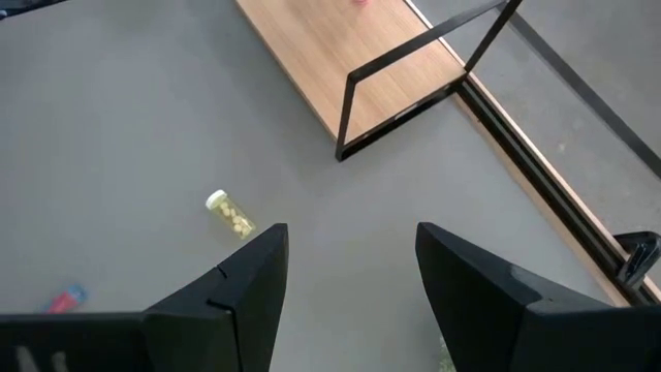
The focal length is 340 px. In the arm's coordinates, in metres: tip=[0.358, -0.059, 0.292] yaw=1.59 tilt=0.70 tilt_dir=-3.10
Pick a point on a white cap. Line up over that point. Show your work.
White cap: at (219, 194)
Where the gripper would land: (341, 285)
Gap right in the picture ≈ -0.143 m
Gap up in the picture ≈ 0.101 m
Picture right, in the arm's axes = (cos(yaw), sin(yaw)) = (cos(1.59), sin(1.59)) = (-0.019, 1.000)
Picture up, in the arm's axes = (-sin(yaw), cos(yaw)) = (-1.000, -0.019)
Move = gap right × picture right + gap up × picture up = -0.143 × (-0.019, 1.000) + 0.101 × (-1.000, -0.019) = (-0.098, -0.145) m
Target = tip + move = (0.358, -0.059) + (-0.098, -0.145) = (0.260, -0.204) m
Length of the move = √((-0.098)² + (-0.145)²) = 0.175 m
Lined up before moving (within 0.02 m)? 0.175 ≥ 0.02, so no
